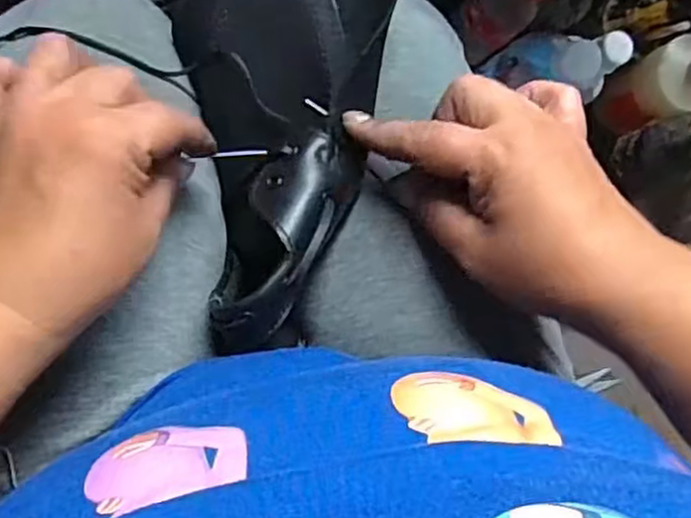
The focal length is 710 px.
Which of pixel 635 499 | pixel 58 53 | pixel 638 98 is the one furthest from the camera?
pixel 638 98

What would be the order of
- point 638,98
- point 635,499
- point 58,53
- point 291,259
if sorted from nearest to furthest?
point 635,499, point 58,53, point 291,259, point 638,98

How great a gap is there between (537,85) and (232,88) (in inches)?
5.81

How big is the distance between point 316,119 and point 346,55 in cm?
3.3

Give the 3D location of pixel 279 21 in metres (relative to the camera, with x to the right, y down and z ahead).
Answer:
(-0.033, -0.113, 0.346)

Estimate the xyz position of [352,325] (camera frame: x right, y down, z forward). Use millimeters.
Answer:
(3, 34, 350)

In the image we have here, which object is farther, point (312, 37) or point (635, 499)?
point (312, 37)

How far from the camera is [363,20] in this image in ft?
1.13

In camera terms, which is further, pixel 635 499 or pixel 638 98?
pixel 638 98

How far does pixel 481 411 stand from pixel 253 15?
0.22m

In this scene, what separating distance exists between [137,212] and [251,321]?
0.233 feet

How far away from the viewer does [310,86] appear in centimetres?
34.1

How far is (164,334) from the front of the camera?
1.072 ft

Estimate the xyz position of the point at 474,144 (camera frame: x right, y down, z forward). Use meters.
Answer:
(0.052, -0.047, 0.302)

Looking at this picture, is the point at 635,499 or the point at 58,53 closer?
the point at 635,499

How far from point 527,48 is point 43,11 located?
0.45m

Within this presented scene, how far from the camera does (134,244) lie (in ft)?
0.92

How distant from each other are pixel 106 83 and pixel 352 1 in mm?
128

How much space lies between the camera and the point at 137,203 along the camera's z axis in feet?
0.91

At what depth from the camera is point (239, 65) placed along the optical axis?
0.35 metres

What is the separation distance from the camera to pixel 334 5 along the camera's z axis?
1.133 ft

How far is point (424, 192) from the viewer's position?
1.087ft

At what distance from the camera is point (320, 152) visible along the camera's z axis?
336mm
